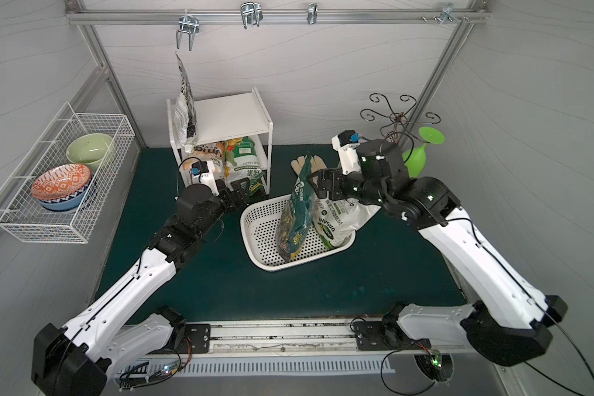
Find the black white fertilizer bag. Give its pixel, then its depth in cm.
(185, 127), 69.0 cm
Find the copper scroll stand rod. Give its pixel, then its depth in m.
(381, 109), 0.905 m
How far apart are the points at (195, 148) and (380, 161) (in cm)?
59.3
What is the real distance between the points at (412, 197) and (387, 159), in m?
0.070
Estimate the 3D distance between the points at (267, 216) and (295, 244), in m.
0.210
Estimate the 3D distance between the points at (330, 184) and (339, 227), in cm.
34.3
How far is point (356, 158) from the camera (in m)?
0.484
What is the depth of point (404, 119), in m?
0.878
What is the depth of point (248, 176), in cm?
89.1
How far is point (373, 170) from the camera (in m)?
0.472
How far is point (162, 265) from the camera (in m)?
0.501
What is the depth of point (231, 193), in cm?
65.0
